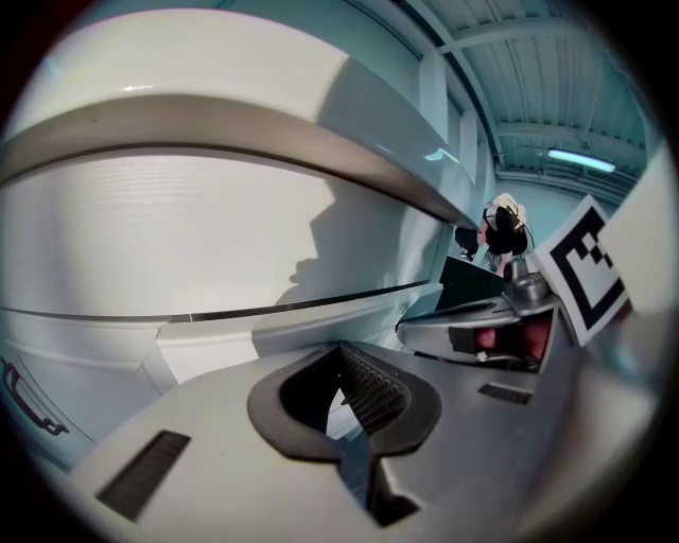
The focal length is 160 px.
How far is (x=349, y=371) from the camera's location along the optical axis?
0.094 m

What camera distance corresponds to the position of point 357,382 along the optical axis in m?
0.086

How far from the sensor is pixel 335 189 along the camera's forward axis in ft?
0.340

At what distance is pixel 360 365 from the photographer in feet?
0.282
